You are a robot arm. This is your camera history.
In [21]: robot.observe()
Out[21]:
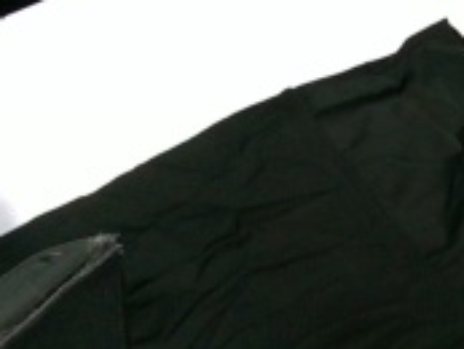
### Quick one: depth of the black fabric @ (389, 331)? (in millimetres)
217 millimetres

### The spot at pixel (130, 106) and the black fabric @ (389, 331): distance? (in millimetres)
215 millimetres

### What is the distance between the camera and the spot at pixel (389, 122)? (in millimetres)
296 millimetres

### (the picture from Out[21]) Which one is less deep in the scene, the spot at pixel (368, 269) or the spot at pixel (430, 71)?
the spot at pixel (368, 269)

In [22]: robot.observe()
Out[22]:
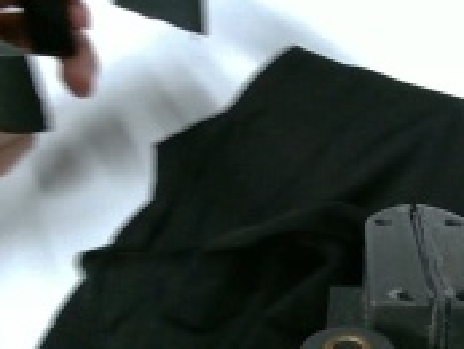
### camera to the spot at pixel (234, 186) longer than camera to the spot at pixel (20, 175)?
no

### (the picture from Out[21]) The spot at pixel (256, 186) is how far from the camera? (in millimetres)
288 millimetres

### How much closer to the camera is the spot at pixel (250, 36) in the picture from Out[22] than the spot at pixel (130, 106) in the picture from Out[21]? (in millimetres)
78 millimetres

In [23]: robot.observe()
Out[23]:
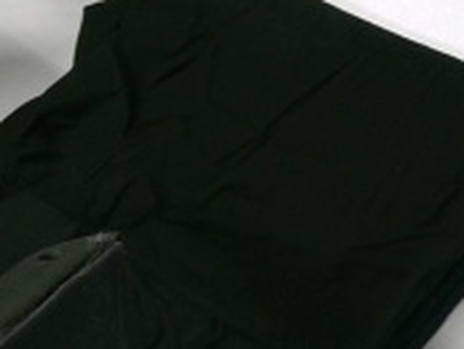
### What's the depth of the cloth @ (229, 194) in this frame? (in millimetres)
218 millimetres

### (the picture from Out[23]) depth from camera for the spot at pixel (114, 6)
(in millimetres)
334 millimetres

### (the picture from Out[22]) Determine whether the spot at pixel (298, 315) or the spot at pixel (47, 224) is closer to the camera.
the spot at pixel (298, 315)

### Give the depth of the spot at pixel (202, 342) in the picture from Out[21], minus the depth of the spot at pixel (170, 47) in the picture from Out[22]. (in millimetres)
-82 millimetres

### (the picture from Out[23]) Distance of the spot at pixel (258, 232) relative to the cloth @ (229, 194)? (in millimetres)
23 millimetres

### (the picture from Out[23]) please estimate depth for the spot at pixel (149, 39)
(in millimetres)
304 millimetres

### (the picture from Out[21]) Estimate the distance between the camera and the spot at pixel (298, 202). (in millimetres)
273 millimetres

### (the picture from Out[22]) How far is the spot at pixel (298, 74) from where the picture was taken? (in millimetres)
240 millimetres

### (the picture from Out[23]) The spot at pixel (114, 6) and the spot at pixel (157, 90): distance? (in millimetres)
82 millimetres

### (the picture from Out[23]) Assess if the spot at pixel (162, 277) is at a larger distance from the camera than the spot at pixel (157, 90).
no

